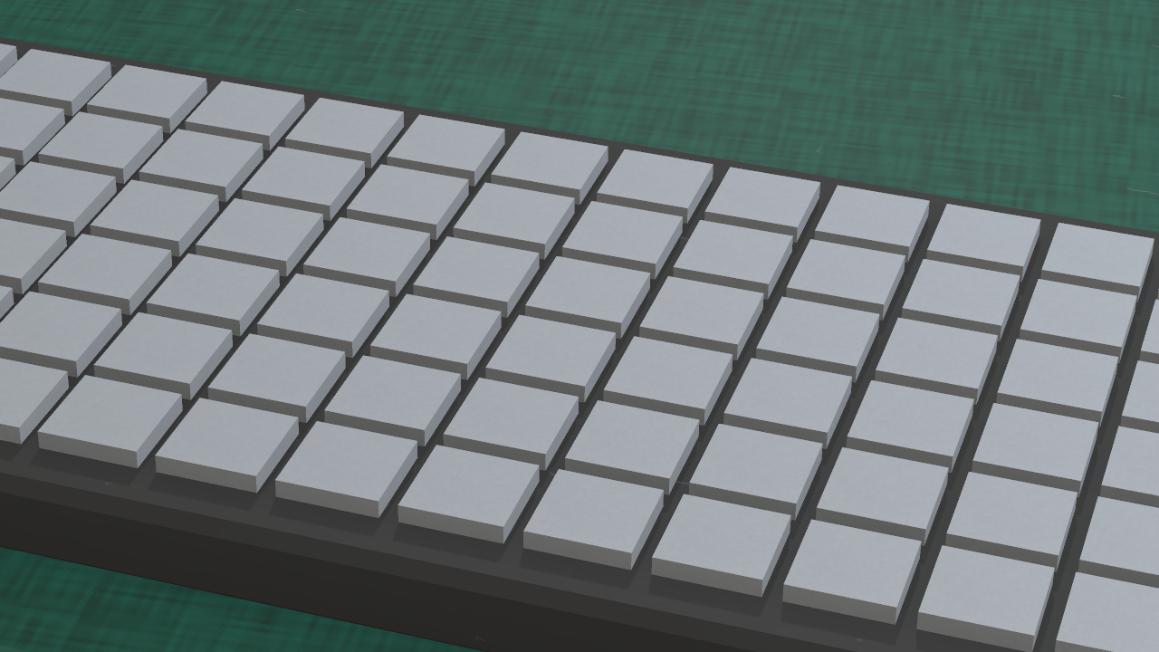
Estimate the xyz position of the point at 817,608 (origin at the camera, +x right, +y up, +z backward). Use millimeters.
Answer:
(33, -39, -405)

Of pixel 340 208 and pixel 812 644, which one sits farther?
pixel 340 208

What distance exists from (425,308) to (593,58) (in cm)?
12.4

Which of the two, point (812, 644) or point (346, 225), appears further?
point (346, 225)

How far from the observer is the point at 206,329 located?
458mm

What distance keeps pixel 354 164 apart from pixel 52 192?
0.051 metres

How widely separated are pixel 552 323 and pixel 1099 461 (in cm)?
8.8

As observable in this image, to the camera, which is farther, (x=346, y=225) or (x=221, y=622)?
(x=346, y=225)

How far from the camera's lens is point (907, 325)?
0.462 m

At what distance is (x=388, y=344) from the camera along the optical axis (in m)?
0.455

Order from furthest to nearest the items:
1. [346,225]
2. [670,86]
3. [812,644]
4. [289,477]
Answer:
[670,86] > [346,225] > [289,477] > [812,644]

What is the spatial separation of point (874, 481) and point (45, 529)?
4.79 inches

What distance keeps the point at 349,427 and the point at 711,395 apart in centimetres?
5.5

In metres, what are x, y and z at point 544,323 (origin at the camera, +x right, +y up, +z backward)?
(-0.005, 0.000, -0.460)

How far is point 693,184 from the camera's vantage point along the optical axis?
49.8 cm

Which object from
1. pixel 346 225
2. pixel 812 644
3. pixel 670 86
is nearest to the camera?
pixel 812 644

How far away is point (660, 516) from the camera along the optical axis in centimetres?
42.3

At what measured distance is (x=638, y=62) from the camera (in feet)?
1.879

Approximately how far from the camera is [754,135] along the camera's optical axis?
0.549 metres

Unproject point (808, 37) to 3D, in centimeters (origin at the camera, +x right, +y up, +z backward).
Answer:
(4.6, 5.8, -58.3)

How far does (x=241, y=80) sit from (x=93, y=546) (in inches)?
5.16

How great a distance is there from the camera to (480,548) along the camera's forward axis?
416 mm

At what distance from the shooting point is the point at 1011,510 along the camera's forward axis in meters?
0.420
